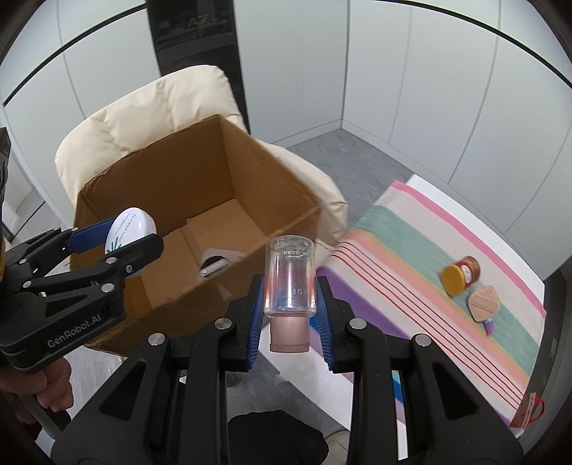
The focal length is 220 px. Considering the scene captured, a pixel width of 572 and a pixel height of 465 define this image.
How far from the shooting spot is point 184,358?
61mm

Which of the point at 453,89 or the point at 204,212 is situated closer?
the point at 204,212

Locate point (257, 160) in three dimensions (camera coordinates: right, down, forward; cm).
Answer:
(-4.2, -9.5, 31.0)

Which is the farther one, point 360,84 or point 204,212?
point 360,84

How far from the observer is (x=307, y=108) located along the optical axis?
1.252m

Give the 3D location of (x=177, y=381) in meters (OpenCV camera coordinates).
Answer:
(-0.040, 0.056, 0.057)

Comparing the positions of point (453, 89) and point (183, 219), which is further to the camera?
point (453, 89)

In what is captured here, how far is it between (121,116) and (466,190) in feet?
4.983

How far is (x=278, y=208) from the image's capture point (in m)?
0.334

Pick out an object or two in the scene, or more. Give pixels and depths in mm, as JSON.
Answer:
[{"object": "yellow-lidded jar", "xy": [460, 275], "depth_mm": 271}, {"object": "striped cloth", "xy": [411, 229], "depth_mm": 397}, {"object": "pinkish cap", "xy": [290, 334], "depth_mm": 97}]

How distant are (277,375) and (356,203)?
2.795 ft

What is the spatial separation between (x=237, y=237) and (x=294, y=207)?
20.2cm

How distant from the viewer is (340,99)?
1.340 meters

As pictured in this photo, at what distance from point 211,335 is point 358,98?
5.152 ft

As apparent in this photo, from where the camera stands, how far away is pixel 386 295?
12.59 inches

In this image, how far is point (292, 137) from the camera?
1350 mm

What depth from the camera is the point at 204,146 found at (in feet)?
1.218

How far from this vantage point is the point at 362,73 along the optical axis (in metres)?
1.092
